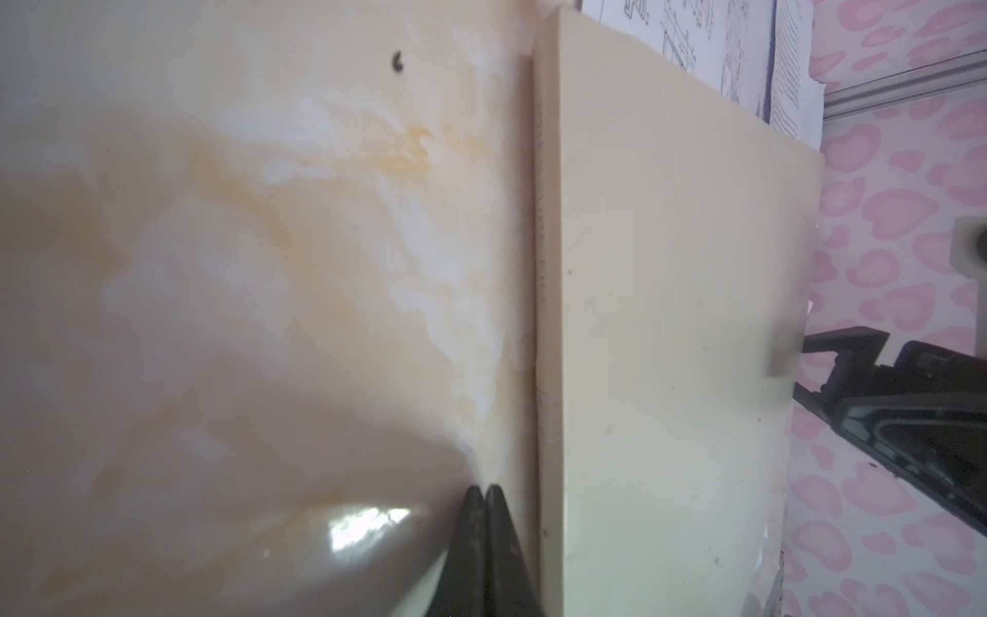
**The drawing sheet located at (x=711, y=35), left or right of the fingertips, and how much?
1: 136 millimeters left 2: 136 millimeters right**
2

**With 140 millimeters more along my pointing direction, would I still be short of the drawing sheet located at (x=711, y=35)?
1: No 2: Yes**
2

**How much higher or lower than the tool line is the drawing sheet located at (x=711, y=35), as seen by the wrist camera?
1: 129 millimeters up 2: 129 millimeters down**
1

